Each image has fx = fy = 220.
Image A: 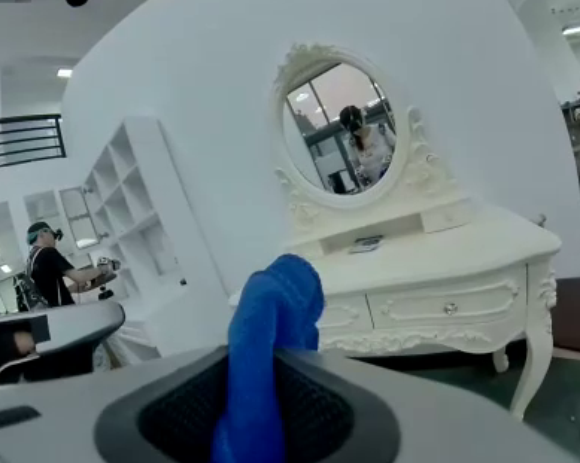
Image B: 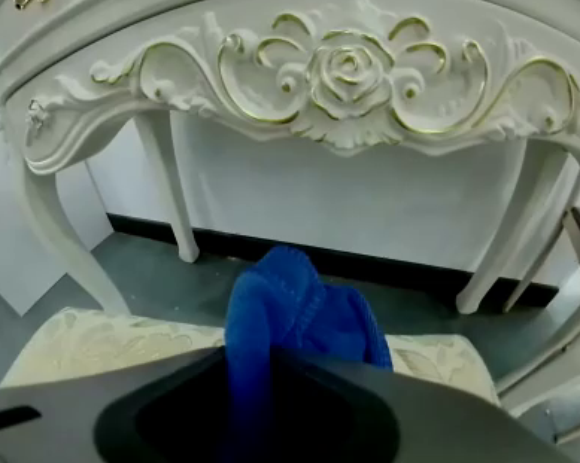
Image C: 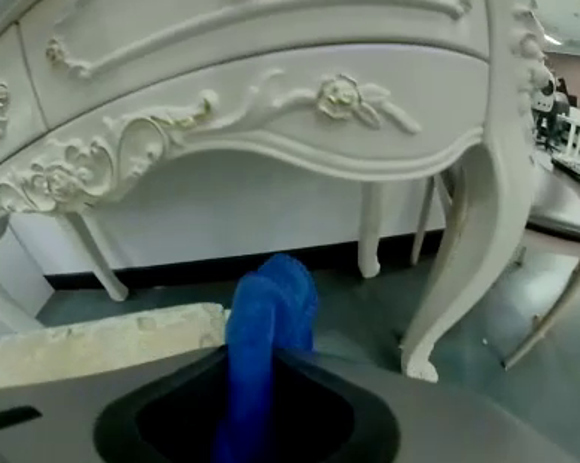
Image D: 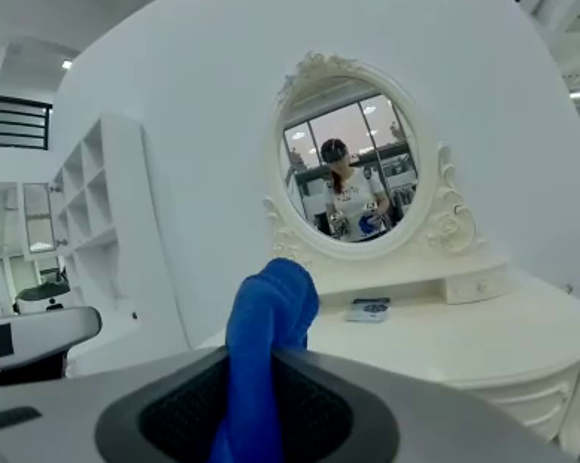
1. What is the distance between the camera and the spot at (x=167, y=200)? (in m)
1.02
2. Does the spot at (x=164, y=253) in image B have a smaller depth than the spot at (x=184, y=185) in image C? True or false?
False
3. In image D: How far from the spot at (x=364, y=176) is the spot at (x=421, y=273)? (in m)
0.34
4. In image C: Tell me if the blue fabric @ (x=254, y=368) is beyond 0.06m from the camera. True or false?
True
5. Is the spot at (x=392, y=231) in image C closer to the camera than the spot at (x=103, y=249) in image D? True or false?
True
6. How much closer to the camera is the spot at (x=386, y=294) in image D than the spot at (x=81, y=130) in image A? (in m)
1.15
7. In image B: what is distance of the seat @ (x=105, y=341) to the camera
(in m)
0.10
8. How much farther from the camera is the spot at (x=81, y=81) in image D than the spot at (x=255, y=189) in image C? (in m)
0.76
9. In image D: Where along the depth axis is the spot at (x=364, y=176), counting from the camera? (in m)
0.73
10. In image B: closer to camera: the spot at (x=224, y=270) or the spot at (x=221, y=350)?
spot at (x=221, y=350)
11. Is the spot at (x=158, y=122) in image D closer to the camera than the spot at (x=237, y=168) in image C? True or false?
False
